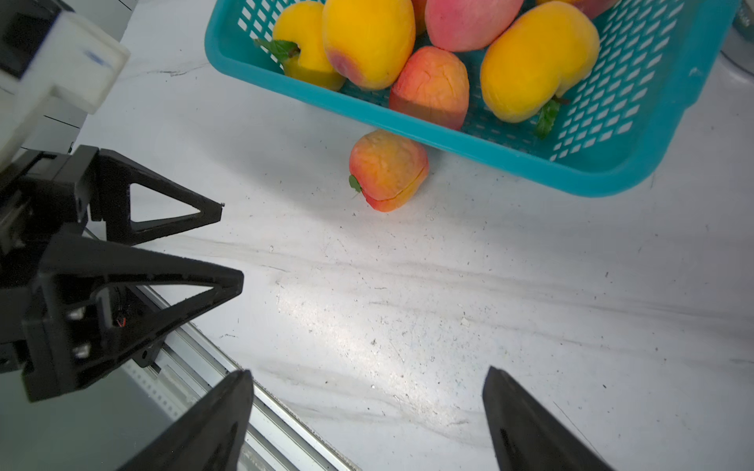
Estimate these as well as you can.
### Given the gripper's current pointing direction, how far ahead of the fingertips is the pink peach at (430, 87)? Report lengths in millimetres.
188mm

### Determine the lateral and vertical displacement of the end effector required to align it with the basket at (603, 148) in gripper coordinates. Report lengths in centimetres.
right 15.9cm / up 5.7cm

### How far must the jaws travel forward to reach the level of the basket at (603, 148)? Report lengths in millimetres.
124mm

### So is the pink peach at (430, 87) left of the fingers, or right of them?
right

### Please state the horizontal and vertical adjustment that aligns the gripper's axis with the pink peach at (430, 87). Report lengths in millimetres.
right 51mm / up 93mm

